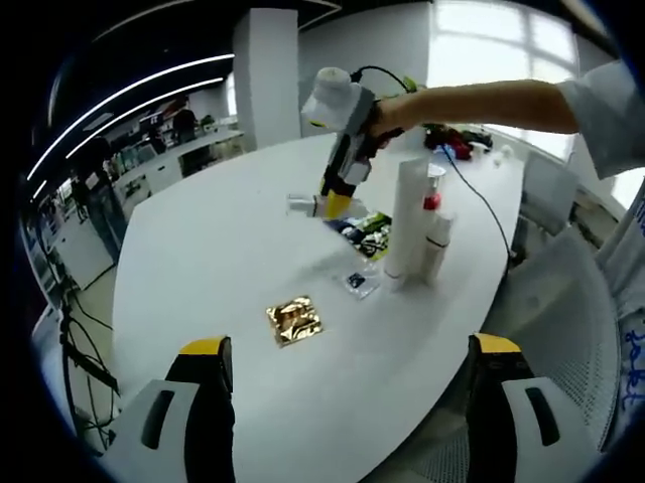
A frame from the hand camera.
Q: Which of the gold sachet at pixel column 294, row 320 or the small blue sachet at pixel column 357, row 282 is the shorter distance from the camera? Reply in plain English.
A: Of the two, the gold sachet at pixel column 294, row 320 and the small blue sachet at pixel column 357, row 282, the one nearest the camera is the gold sachet.
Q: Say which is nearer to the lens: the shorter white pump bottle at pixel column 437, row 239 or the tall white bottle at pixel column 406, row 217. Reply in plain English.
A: Checking the shorter white pump bottle at pixel column 437, row 239 against the tall white bottle at pixel column 406, row 217, the one with less depth is the tall white bottle.
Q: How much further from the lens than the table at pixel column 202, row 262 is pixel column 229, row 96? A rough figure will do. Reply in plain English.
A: Relative to the camera, pixel column 229, row 96 is deeper than the table at pixel column 202, row 262 by 334 centimetres.
